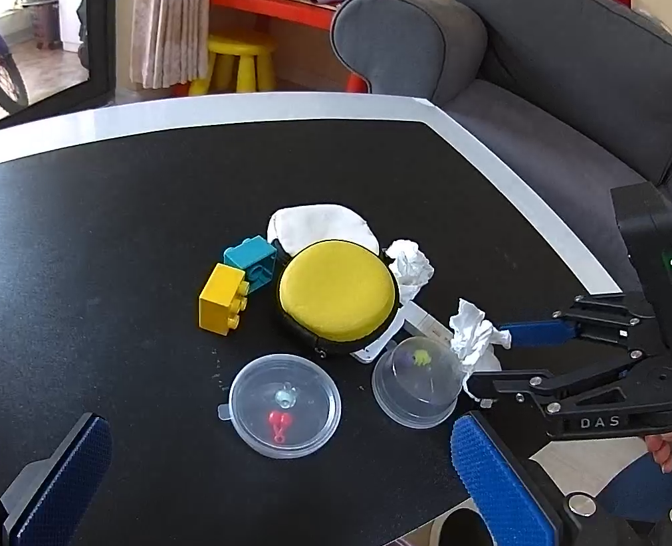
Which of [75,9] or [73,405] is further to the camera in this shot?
[75,9]

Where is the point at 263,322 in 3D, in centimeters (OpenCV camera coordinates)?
(-4.8, 3.3, 26.8)

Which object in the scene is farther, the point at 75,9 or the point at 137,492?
the point at 75,9

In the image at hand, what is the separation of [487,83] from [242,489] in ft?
3.775

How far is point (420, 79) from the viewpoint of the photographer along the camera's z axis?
669mm

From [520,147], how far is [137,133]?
0.624 metres

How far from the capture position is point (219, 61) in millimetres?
1320

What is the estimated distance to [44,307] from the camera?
0.755ft

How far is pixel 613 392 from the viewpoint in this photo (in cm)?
16.1

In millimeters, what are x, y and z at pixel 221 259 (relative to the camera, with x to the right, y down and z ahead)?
(-85, -11, 299)

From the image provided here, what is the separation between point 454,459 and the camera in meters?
0.108

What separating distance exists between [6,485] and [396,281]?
0.887ft

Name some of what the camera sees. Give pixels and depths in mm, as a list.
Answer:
- grey sofa [577,75]: 897 mm

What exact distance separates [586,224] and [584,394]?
577 millimetres

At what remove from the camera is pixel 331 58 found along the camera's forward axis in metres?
1.510

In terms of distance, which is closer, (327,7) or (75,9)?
(327,7)

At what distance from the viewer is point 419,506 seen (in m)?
0.205

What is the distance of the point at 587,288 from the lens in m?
0.403
